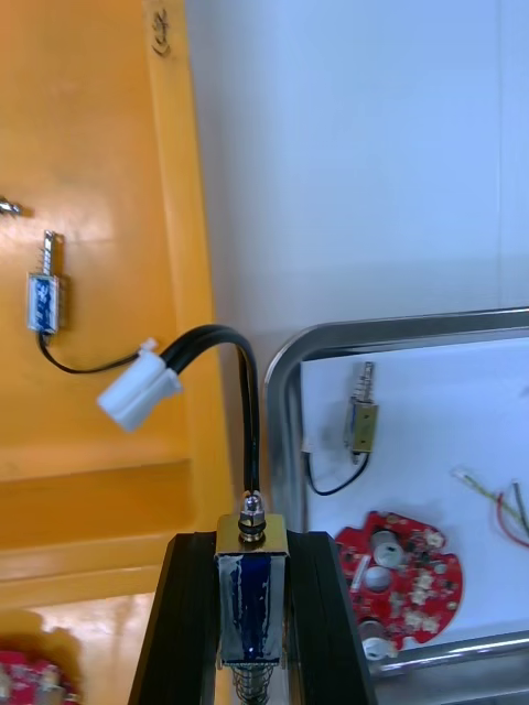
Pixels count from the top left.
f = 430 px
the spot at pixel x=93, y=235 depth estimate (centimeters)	23.7
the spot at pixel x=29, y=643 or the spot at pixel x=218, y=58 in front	spot at pixel x=218, y=58
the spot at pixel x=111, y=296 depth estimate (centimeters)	24.3
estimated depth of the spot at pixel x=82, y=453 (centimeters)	25.6
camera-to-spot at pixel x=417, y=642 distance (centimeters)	28.9
